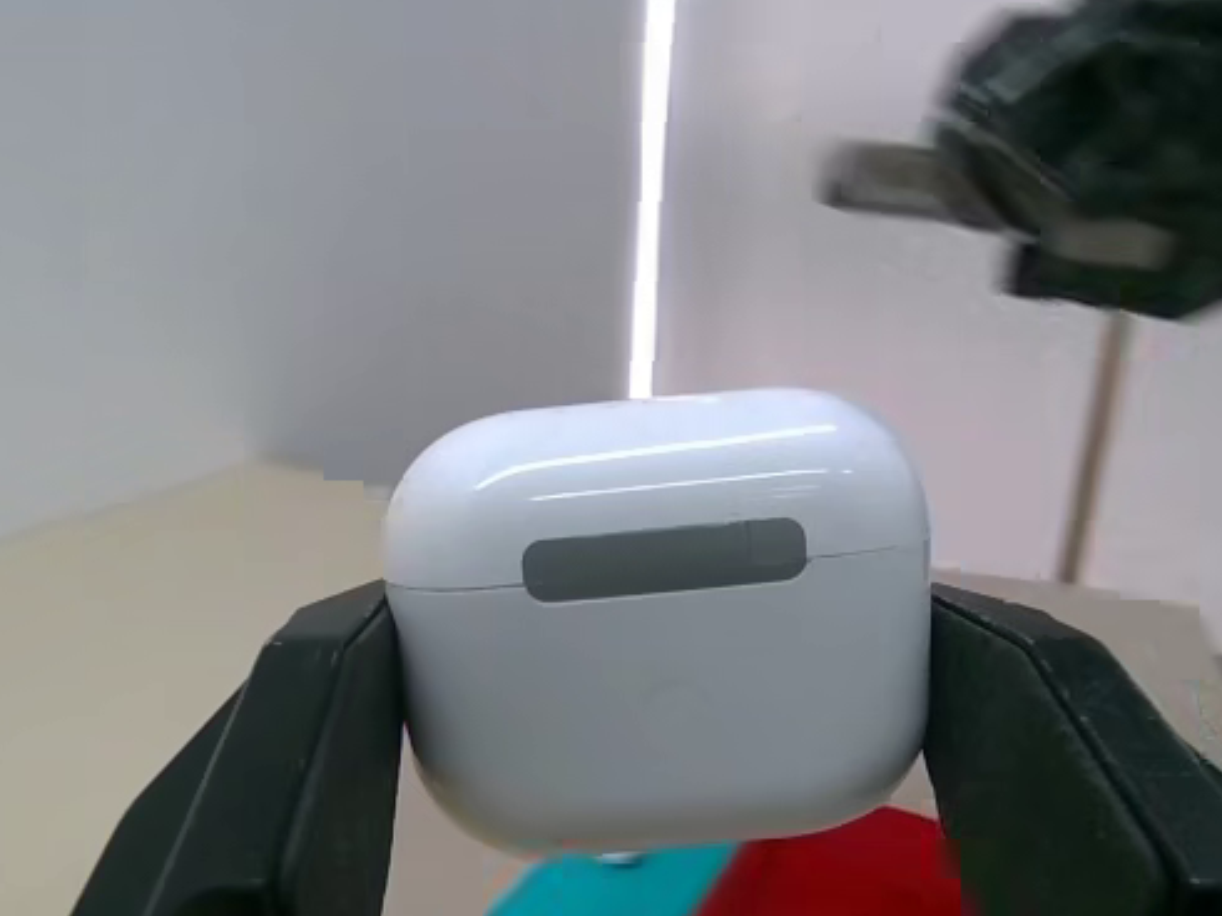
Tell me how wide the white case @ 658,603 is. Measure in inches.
approx. 1.9 inches

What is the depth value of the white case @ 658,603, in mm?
approx. 88 millimeters

